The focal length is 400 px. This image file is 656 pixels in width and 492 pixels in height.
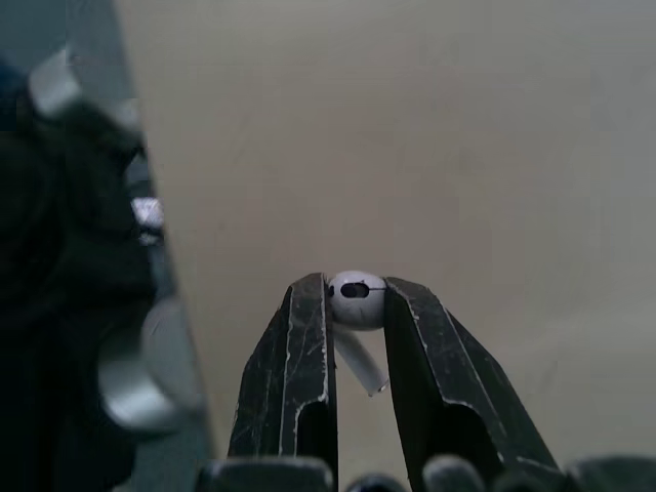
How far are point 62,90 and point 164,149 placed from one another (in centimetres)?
24.8

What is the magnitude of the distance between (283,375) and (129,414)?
247 millimetres

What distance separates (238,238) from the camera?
5.38 inches

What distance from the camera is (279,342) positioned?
0.225 feet

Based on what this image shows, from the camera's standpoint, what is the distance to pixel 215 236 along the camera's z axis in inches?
5.45

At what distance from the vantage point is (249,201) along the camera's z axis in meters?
0.140

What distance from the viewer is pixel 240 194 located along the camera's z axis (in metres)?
0.142

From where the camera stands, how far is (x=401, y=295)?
82mm

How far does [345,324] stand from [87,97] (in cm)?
33.9

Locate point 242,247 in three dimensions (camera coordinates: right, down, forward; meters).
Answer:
(-0.029, 0.000, 0.135)

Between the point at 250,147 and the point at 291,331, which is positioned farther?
the point at 250,147

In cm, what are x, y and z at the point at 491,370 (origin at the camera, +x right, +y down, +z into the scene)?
(2.6, 2.0, 6.4)

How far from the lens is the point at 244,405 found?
6.1 centimetres

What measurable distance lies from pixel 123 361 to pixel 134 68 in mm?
188

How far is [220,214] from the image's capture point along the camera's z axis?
14.1 cm

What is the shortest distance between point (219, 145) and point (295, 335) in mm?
102

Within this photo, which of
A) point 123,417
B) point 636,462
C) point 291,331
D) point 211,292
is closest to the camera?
point 636,462

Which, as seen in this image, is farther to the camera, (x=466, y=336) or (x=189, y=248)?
(x=189, y=248)

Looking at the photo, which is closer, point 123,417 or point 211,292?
point 211,292

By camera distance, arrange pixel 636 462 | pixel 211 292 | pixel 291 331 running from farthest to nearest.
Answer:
pixel 211 292
pixel 291 331
pixel 636 462

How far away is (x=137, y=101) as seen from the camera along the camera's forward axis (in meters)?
0.162

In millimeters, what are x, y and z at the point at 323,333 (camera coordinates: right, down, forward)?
(-1, 15, 70)

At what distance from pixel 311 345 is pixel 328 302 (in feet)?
0.063
